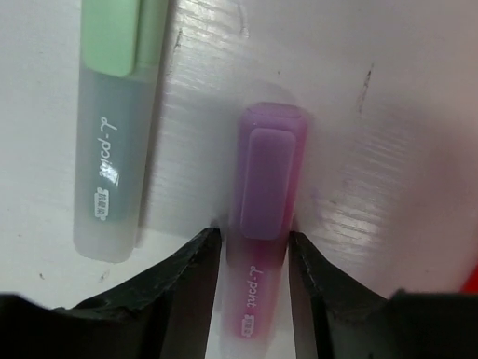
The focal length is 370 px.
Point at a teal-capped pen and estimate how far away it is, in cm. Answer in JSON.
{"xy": [124, 2], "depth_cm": 10.2}
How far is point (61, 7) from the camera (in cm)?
11.4
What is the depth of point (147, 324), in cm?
6.4
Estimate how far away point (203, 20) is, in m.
0.115
